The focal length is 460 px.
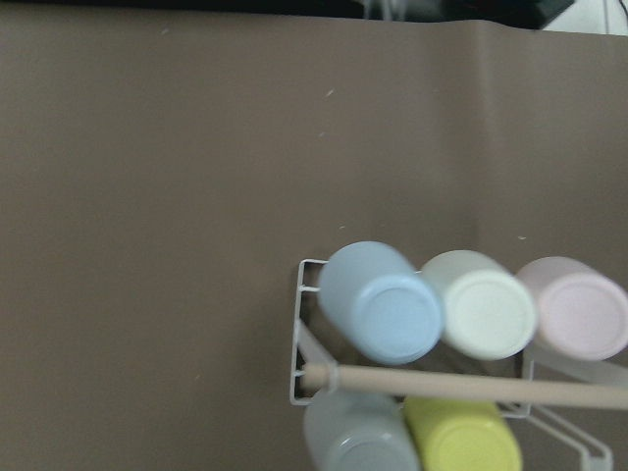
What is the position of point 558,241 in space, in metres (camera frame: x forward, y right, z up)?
(0.462, 0.247, -0.004)

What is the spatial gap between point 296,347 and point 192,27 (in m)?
0.31

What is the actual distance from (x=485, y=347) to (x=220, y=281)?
9.07 inches

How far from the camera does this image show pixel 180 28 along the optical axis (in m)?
0.42

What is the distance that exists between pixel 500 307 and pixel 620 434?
11.85 inches

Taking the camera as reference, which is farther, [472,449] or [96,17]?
[96,17]

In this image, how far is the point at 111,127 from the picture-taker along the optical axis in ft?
1.33

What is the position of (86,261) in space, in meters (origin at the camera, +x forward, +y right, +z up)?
(0.395, -0.197, -0.020)

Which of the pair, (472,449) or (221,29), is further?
(221,29)

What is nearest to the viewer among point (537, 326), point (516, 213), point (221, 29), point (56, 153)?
point (537, 326)

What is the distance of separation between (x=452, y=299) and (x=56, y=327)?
0.33 meters

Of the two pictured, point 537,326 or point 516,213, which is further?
point 516,213

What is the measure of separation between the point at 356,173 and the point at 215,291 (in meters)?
0.17

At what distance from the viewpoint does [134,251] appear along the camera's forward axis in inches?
15.81

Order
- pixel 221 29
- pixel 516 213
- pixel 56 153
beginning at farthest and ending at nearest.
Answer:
pixel 516 213
pixel 221 29
pixel 56 153

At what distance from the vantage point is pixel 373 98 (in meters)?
0.44

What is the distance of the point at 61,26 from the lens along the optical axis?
402mm

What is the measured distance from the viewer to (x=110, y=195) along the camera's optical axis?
15.78 inches

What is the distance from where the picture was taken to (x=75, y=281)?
393mm

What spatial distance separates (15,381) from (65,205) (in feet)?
0.50

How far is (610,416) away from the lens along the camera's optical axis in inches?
18.16

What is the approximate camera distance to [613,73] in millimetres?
479

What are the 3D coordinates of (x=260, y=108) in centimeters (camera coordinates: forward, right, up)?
(42.5, -5.0, 12.1)
